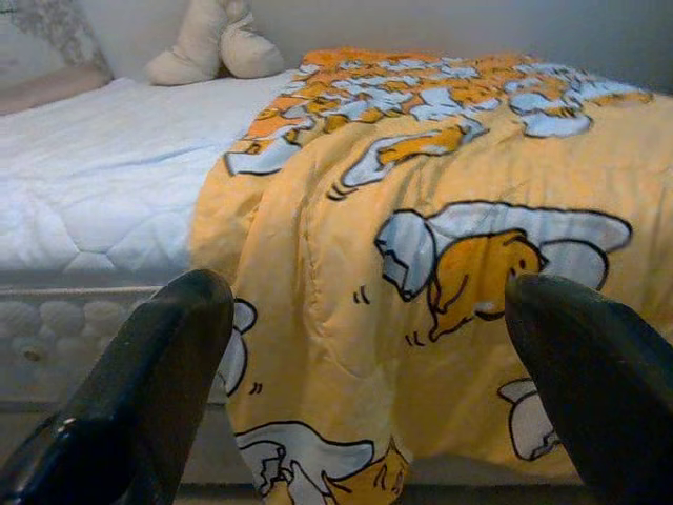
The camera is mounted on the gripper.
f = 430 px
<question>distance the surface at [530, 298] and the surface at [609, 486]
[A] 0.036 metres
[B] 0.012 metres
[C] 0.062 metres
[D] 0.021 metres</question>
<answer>A</answer>
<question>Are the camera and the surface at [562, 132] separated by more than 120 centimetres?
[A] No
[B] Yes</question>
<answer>A</answer>
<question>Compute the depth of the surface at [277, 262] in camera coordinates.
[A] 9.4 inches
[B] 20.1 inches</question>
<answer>B</answer>
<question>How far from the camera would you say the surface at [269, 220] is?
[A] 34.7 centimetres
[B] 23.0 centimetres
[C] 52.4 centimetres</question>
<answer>C</answer>
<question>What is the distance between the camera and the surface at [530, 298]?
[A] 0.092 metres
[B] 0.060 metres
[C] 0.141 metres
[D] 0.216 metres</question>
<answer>A</answer>
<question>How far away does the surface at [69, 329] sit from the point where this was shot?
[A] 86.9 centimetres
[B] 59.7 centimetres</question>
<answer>B</answer>
